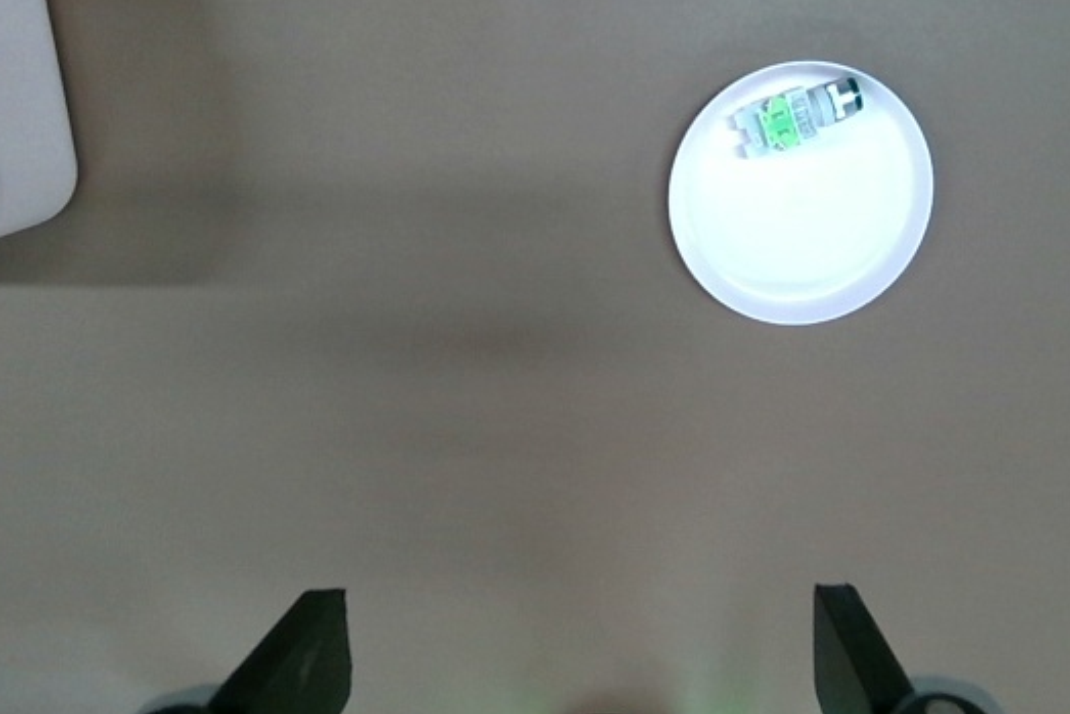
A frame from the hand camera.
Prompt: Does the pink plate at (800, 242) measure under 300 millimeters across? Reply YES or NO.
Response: YES

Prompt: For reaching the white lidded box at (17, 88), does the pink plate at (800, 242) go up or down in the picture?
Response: up

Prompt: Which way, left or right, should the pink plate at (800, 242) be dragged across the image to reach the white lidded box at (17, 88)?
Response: left

